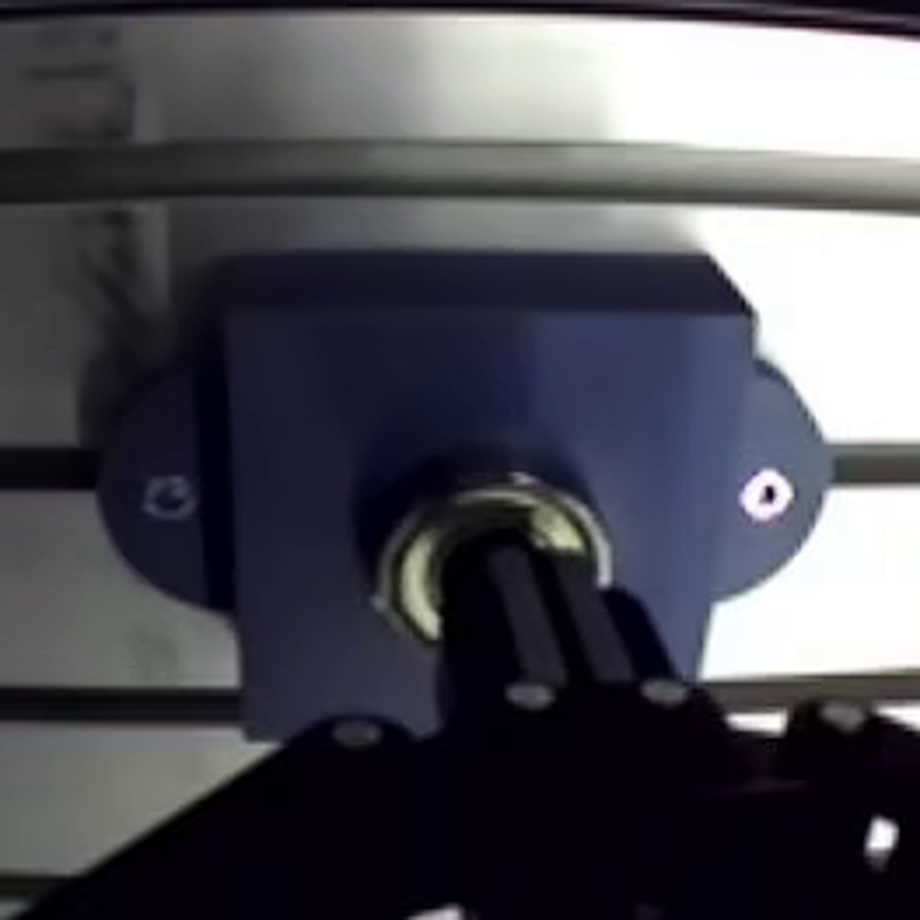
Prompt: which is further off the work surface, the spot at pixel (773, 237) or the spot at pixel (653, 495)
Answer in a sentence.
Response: It's the spot at pixel (653, 495).

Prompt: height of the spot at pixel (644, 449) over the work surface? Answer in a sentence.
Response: It's 25 mm up.

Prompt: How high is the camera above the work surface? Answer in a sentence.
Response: It's 193 mm up.

